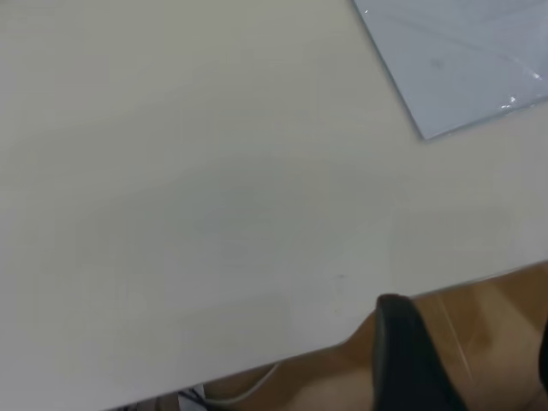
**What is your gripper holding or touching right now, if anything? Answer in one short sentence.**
The gripper doesn't appear to be holding or touching anything.

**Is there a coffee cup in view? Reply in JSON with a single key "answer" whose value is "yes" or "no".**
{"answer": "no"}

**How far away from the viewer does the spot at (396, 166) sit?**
52.9 cm

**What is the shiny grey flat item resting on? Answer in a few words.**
on the white tabletop

